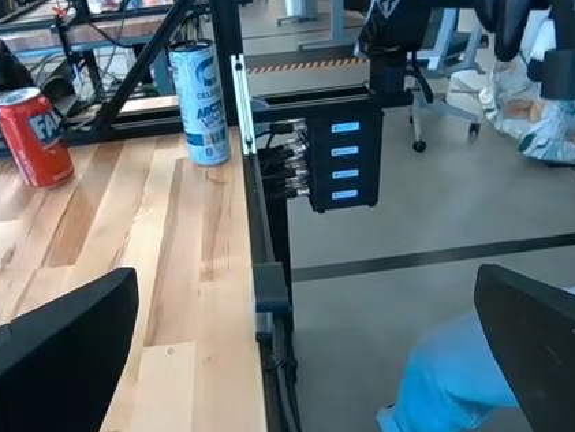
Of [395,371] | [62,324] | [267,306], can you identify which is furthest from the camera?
[395,371]

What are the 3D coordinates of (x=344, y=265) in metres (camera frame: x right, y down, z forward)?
(0.219, 0.192, 1.723)

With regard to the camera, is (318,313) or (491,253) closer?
(318,313)

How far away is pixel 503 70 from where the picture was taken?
252.1 centimetres

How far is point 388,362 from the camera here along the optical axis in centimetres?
135.3

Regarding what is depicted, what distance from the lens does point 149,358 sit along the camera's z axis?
0.35 meters

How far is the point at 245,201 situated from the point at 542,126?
7.089ft

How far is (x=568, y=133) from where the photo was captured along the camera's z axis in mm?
2154

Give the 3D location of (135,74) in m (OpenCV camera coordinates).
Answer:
(-0.229, -0.213, 0.652)

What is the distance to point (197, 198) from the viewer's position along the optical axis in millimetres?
545

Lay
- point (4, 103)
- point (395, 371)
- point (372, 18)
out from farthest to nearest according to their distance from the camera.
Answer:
point (395, 371) → point (372, 18) → point (4, 103)

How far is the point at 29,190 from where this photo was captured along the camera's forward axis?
1.932 feet

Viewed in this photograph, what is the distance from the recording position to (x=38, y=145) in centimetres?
55.3

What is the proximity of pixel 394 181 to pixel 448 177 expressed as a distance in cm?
27.4

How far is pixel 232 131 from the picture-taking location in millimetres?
704

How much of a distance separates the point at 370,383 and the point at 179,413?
1.09 metres

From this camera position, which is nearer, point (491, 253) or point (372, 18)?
point (372, 18)

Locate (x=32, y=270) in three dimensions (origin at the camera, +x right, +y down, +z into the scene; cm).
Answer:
(-26.8, 5.7, 45.0)

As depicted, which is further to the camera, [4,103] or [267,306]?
[4,103]

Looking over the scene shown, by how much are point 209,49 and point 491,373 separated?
0.49 meters

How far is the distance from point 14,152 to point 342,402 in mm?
1053

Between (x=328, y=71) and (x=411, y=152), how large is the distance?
0.90m

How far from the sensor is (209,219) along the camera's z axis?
0.51 meters
